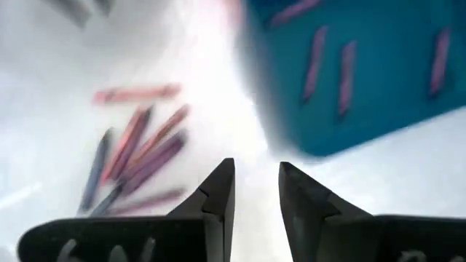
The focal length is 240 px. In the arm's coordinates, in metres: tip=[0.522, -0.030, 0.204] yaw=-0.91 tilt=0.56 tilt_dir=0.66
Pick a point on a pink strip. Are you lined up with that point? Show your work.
Pink strip: pixel (439, 65)
Going straight down, the gripper lands at: (243, 176)
Offset right in the image ~ 0.234 m
Offset up in the image ~ 0.131 m
Image right, in the arm's axes = (cos(yaw), sin(yaw)) = (cos(-0.91), sin(-0.91)) = (0.614, -0.790)
Image up, in the arm's axes = (-sin(yaw), cos(yaw)) = (0.790, 0.614)
Move = offset right * image right + offset up * image up = 0.234 * (0.614, -0.790) + 0.131 * (0.790, 0.614) = (0.247, -0.104) m
Target = tip + move = (0.522, -0.030) + (0.247, -0.104) = (0.769, -0.134) m
Distance to move = sqrt(0.247**2 + (-0.104)**2) = 0.268 m
Lined up (within 0.02 m)? 0.268 >= 0.02, so no
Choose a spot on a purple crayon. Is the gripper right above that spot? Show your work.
Purple crayon: pixel (140, 173)
Going straight down, the gripper lands at: (243, 176)
Offset right in the image ~ -0.122 m
Offset up in the image ~ 0.003 m
Image right, in the arm's axes = (cos(yaw), sin(yaw)) = (cos(-0.91), sin(-0.91)) = (0.614, -0.790)
Image up, in the arm's axes = (-sin(yaw), cos(yaw)) = (0.790, 0.614)
Move = offset right * image right + offset up * image up = -0.122 * (0.614, -0.790) + 0.003 * (0.790, 0.614) = (-0.073, 0.098) m
Target = tip + move = (0.522, -0.030) + (-0.073, 0.098) = (0.449, 0.068) m
Distance to move = sqrt((-0.073)**2 + 0.098**2) = 0.122 m
Lined up (within 0.02 m)? 0.122 >= 0.02, so no
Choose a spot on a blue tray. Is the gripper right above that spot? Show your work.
Blue tray: pixel (394, 26)
Going straight down, the gripper lands at: (243, 176)
Offset right in the image ~ 0.182 m
Offset up in the image ~ 0.178 m
Image right, in the arm's axes = (cos(yaw), sin(yaw)) = (cos(-0.91), sin(-0.91)) = (0.614, -0.790)
Image up, in the arm's axes = (-sin(yaw), cos(yaw)) = (0.790, 0.614)
Move = offset right * image right + offset up * image up = 0.182 * (0.614, -0.790) + 0.178 * (0.790, 0.614) = (0.252, -0.034) m
Target = tip + move = (0.522, -0.030) + (0.252, -0.034) = (0.774, -0.064) m
Distance to move = sqrt(0.252**2 + (-0.034)**2) = 0.254 m
Lined up (within 0.02 m)? 0.254 >= 0.02, so no
